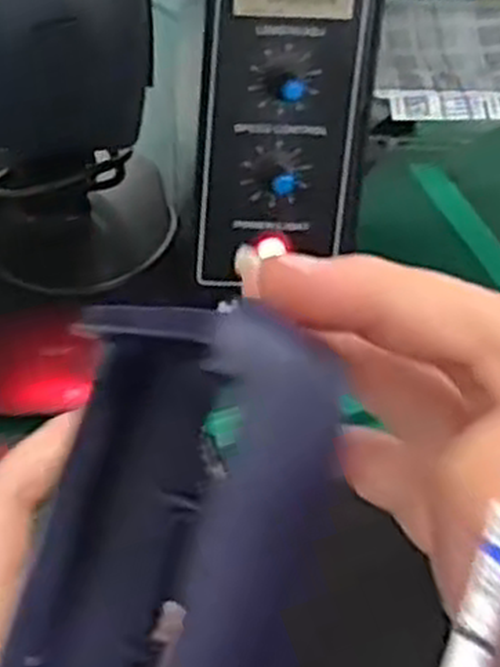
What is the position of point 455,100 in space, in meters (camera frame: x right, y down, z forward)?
(0.086, -0.098, 0.407)

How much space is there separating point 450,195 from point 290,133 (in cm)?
19.7

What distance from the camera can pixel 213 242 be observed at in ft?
1.374

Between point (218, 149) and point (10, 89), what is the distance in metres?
0.123

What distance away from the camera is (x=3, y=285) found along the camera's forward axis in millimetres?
463

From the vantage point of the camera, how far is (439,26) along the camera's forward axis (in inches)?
16.79

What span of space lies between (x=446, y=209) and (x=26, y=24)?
343 mm

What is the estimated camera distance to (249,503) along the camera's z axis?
150 millimetres

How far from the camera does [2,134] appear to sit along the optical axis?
1.001 ft

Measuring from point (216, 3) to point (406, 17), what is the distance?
0.098 m

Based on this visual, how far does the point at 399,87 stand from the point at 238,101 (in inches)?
2.72

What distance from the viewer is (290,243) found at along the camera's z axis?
1.388 ft

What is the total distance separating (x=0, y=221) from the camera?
47.8cm

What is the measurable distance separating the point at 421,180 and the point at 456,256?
0.162 ft

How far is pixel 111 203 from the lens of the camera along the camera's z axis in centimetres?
50.3

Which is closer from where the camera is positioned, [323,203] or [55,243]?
[323,203]

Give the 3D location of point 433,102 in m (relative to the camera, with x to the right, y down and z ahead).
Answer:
(0.076, -0.097, 0.405)

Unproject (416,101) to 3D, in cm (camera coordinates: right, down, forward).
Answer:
(7.0, -9.8, 40.5)

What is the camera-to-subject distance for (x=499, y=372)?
0.537 feet
